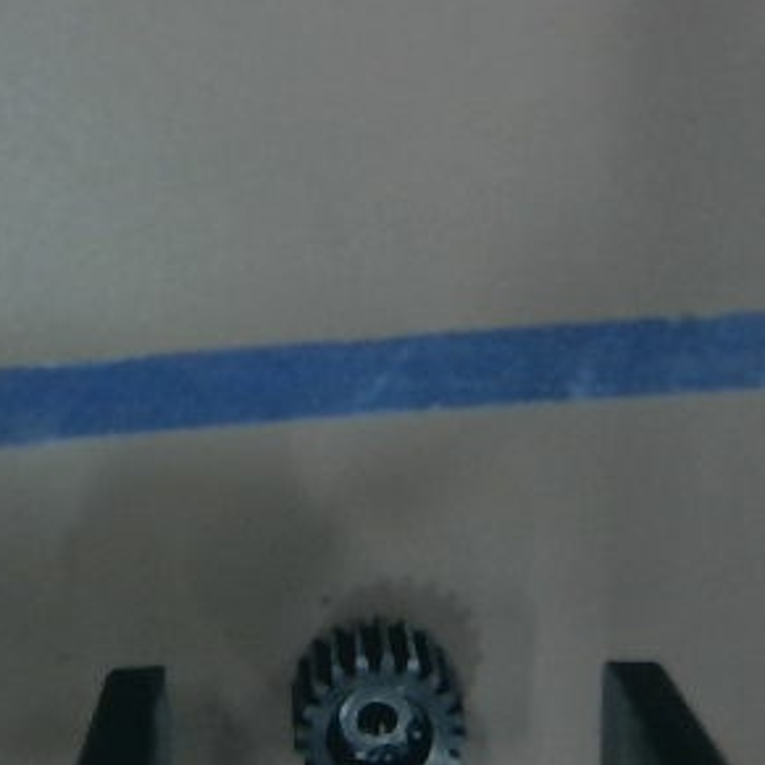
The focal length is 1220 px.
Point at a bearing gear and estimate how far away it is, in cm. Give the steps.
Location: (377, 705)
Edge pixels: (295, 724), (461, 700)
Span in the image = √((461 − 295)² + (724 − 700)²) = 168 px
Physical span ≈ 2.2 cm
Distance from the camera = focal length × physical span / span in the image = 1220 × 2.2 / 168 = 16.0 cm
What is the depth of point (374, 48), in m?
0.146
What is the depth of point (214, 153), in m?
0.149
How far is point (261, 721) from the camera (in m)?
0.164
